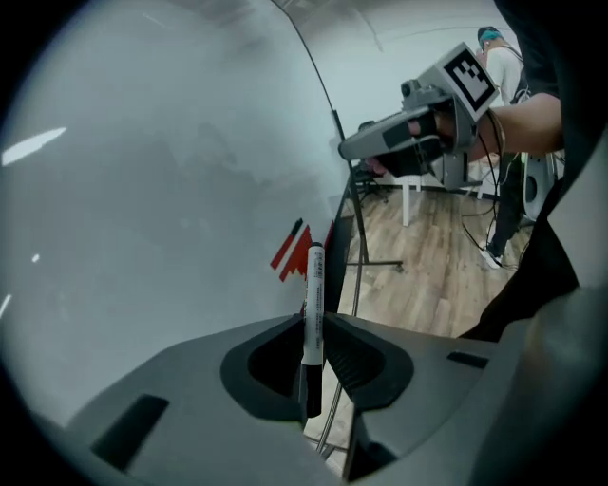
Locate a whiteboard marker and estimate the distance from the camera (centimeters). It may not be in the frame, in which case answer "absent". x=312, y=305, 10.8 centimeters
